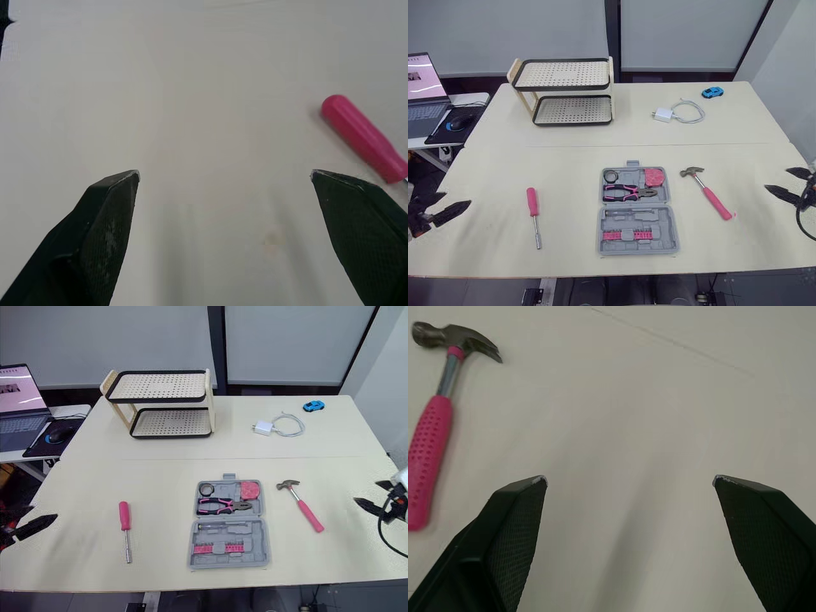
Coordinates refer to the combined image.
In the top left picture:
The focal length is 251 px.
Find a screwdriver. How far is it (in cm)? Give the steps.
Location: (363, 137)
Edge pixels: (354, 150), (376, 128)
Size in pixels = √((376 - 354)² + (150 - 128)²) = 31 px
Physical size ≈ 2.4 cm
Depth = focal length · physical size / size in pixels = 251 · 2.4 / 31 = 19.4 cm
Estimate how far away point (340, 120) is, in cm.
20.7
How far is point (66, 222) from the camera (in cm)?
6.1
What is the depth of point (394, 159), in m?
0.193
